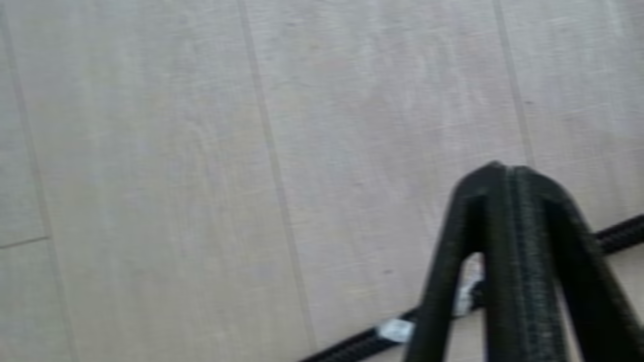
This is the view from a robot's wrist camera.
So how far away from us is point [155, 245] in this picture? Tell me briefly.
67.4 centimetres, roughly.
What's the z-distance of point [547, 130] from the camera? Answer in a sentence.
Point [547, 130] sits about 61.0 centimetres away.
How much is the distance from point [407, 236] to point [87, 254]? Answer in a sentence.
They're about 27.3 centimetres apart.
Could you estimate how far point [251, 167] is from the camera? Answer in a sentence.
It's 66.1 centimetres away.
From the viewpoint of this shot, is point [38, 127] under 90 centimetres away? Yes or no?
Yes
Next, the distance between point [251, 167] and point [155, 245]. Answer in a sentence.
My estimate is 10.5 centimetres.
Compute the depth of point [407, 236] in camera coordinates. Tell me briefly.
Roughly 63.0 centimetres.
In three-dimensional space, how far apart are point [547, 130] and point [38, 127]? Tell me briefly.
~42.9 centimetres
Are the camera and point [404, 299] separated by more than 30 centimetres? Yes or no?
Yes
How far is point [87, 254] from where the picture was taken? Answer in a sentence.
It's about 68.6 centimetres away.
